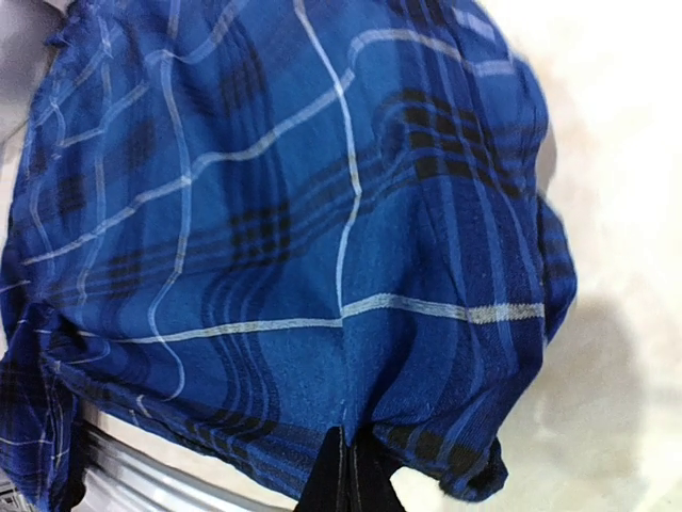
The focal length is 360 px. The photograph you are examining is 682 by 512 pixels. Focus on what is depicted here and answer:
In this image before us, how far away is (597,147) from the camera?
127 mm

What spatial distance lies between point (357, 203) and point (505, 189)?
0.205ft

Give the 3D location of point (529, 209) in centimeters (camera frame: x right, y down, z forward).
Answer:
(7.2, -1.7, 12.8)

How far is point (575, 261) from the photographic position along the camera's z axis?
0.13 metres

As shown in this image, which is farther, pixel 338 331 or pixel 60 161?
pixel 60 161

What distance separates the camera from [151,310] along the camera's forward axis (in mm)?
209

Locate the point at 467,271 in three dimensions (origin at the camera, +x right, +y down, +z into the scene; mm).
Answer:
(42, 6, 119)

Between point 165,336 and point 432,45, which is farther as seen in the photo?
point 165,336

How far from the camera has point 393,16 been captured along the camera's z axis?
0.457ft

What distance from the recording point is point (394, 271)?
123mm

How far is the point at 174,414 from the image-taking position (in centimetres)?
19.8

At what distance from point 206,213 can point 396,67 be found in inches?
5.13

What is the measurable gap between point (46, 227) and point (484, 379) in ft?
1.36

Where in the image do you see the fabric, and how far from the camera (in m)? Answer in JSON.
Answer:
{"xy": [320, 213], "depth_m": 0.170}

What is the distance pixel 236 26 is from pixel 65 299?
0.26 metres

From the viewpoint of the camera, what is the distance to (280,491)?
2.42 inches

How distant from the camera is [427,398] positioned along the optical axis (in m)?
0.11

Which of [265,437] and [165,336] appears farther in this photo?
[165,336]
